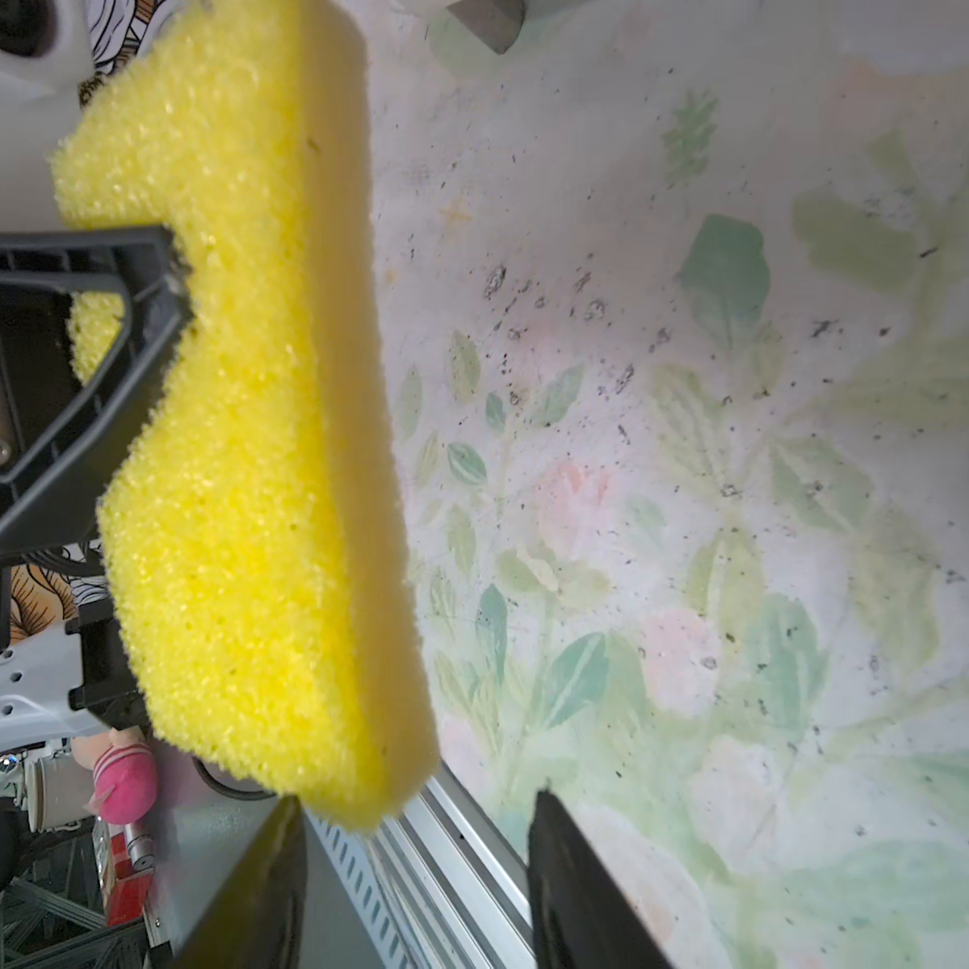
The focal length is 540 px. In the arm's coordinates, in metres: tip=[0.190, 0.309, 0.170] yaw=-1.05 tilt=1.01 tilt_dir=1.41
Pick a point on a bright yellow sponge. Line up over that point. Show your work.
Bright yellow sponge: at (249, 519)
Going straight down, the gripper lands at: (755, 691)
Error right in the picture ~ -0.007 m
Error up in the picture ~ 0.049 m
Picture right, in the arm's axes = (cos(yaw), sin(yaw)) = (cos(-1.05), sin(-1.05)) = (0.498, -0.867)
Picture up, in the arm's axes = (-sin(yaw), cos(yaw)) = (0.867, 0.498)
Move = error right * picture right + error up * picture up = -0.007 * (0.498, -0.867) + 0.049 * (0.867, 0.498) = (0.039, 0.030) m
Goal = tip + move = (0.190, 0.309) + (0.039, 0.030) = (0.229, 0.339) m
Length of the move = sqrt(0.039**2 + 0.030**2) = 0.049 m
Lined up to begin with (within 0.02 m)? 0.049 >= 0.02, so no
